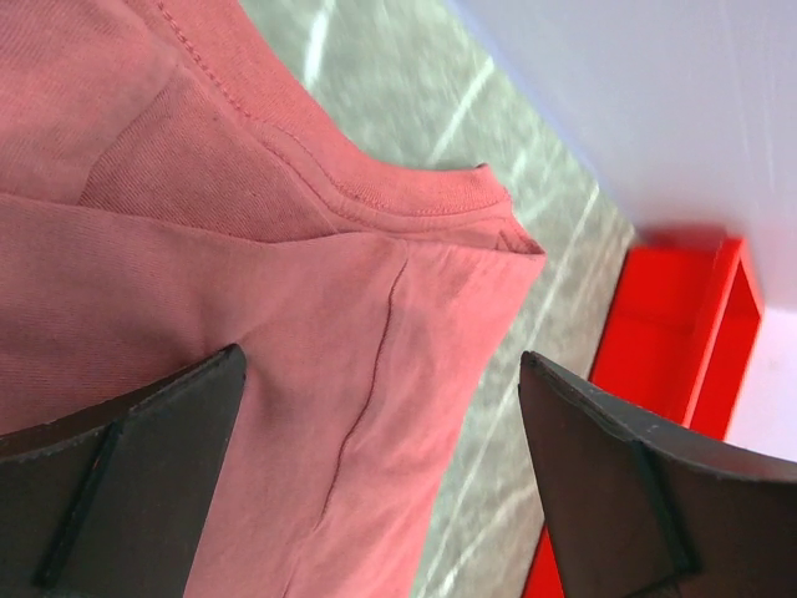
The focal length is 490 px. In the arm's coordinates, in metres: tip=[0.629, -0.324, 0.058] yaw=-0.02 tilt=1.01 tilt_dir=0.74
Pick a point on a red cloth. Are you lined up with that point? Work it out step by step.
Red cloth: pixel (189, 211)
Where the gripper would land, going straight down: (310, 336)
Offset right in the image ≈ -0.038 m
Offset up in the image ≈ 0.045 m
Image right, in the arm's axes = (cos(yaw), sin(yaw)) = (cos(-0.02), sin(-0.02)) = (1.000, -0.020)
Image up, in the arm's axes = (-sin(yaw), cos(yaw)) = (0.020, 1.000)
Move = offset right × image right + offset up × image up = -0.038 × (1.000, -0.020) + 0.045 × (0.020, 1.000) = (-0.037, 0.046) m
Goal = tip + move = (0.629, -0.324) + (-0.037, 0.046) = (0.592, -0.278) m
Length of the move = √((-0.037)² + 0.046²) = 0.059 m
Lined up (within 0.02 m)? 0.059 ≥ 0.02, so no
